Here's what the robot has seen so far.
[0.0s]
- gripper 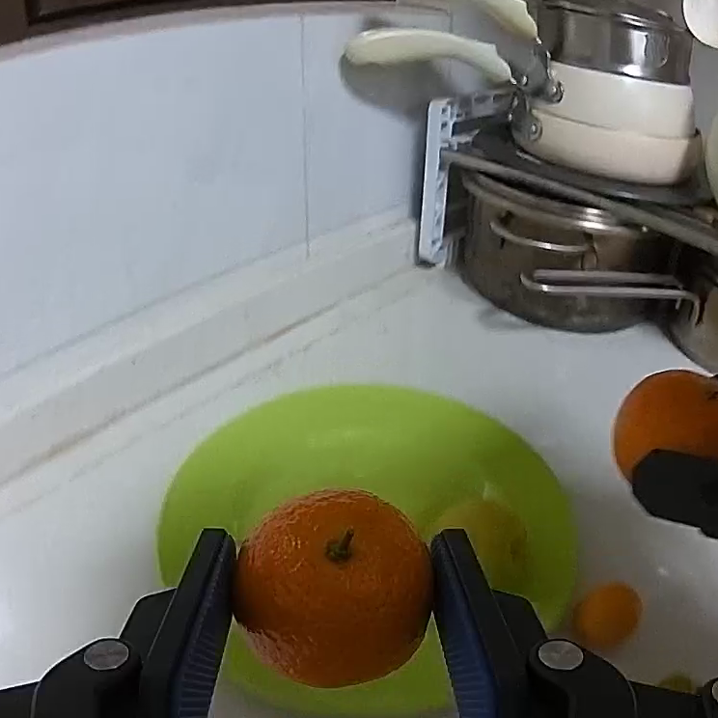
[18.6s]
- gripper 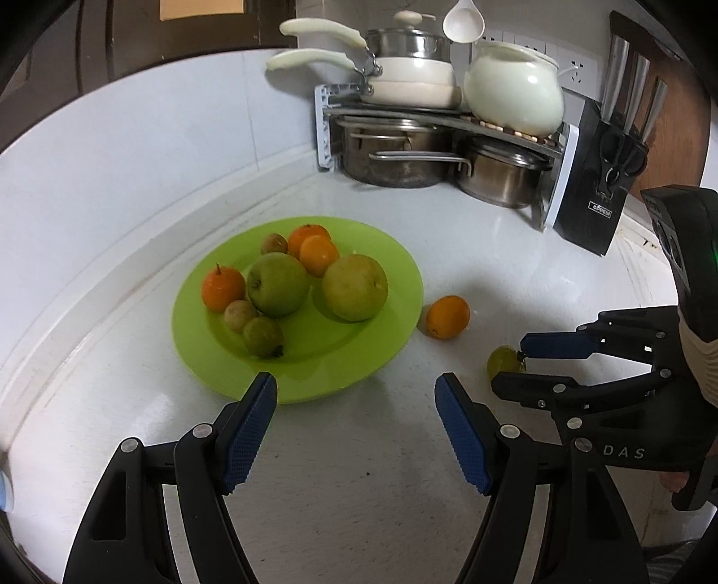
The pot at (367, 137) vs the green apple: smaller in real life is the green apple.
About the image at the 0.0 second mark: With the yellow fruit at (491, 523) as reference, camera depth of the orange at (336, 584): closer.
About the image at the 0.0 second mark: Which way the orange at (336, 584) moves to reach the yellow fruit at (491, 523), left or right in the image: right.
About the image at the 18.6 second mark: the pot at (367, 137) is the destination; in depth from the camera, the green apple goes farther
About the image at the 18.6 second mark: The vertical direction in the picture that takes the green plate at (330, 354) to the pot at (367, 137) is up.
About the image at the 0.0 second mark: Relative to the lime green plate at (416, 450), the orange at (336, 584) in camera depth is closer.
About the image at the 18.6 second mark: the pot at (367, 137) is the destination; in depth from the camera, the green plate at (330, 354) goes farther
